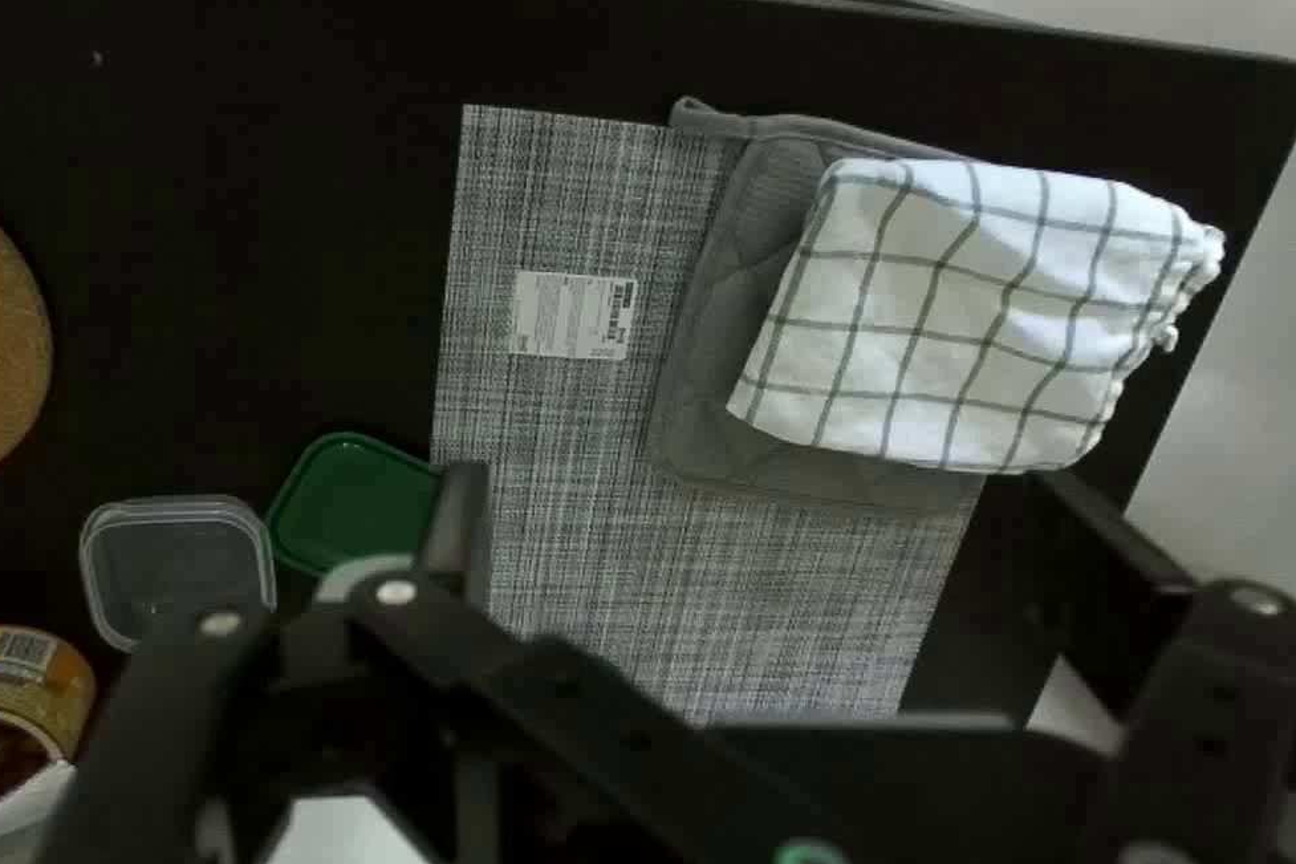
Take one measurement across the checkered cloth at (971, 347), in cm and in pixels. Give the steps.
Physical size ≈ 16.1 cm
Opposite edges: (950, 469), (1004, 167)
Apparent size = √((1004 - 950)² + (469 - 167)²) = 307 px
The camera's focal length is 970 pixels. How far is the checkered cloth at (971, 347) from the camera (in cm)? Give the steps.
Depth = focal length × physical size / apparent size = 970 × 16.1 / 307 = 50.9 cm
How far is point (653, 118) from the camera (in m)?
0.446
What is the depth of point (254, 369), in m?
0.477
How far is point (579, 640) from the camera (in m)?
0.592
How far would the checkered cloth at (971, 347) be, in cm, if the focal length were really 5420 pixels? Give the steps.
Depth = focal length × physical size / apparent size = 5420 × 16.1 / 307 = 284.2 cm
